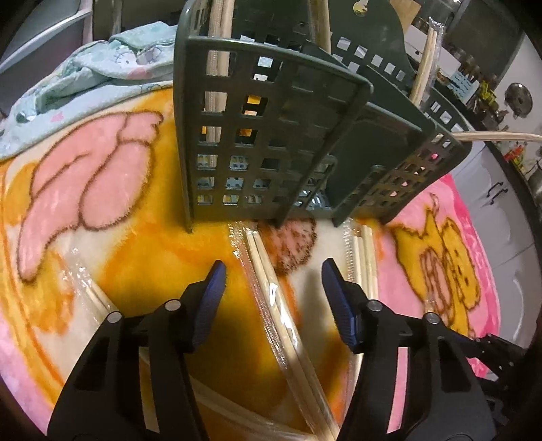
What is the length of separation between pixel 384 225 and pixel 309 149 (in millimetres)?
131

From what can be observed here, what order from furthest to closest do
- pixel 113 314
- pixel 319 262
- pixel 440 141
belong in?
pixel 319 262 > pixel 440 141 > pixel 113 314

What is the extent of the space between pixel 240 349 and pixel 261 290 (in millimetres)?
37

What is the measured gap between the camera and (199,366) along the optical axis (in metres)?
0.084

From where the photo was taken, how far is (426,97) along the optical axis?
11.5 cm

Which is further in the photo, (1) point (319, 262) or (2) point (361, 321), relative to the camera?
(1) point (319, 262)

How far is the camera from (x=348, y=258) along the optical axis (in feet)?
0.475

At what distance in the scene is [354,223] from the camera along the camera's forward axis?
162 millimetres

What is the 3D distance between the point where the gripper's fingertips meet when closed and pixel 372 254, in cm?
8.3

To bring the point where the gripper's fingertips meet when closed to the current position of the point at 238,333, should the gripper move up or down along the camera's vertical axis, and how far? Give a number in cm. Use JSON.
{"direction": "down", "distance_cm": 2.9}

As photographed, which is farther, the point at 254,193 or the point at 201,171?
the point at 254,193

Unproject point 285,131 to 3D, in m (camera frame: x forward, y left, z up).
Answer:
(0.075, -0.005, 0.032)

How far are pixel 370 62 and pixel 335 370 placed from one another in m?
0.209

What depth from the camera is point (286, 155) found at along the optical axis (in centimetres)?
8.7

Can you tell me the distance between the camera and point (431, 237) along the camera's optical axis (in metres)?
0.195

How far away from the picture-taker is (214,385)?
81mm

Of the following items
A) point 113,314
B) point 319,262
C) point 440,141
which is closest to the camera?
point 113,314

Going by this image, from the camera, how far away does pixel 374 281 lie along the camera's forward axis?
138 millimetres

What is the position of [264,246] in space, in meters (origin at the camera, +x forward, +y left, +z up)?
(0.131, 0.004, -0.019)

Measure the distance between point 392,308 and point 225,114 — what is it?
0.170m

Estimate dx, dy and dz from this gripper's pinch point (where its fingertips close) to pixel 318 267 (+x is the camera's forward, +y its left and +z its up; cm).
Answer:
(0.5, -3.3, 0.1)

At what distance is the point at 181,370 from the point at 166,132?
0.575ft

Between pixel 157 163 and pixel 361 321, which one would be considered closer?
pixel 361 321

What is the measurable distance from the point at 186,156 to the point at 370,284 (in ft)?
0.467

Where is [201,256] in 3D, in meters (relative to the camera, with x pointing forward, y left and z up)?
(0.117, 0.041, -0.024)

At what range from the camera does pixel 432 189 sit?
0.241m

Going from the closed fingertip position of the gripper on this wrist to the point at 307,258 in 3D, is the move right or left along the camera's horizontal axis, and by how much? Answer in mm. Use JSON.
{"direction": "right", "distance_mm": 25}
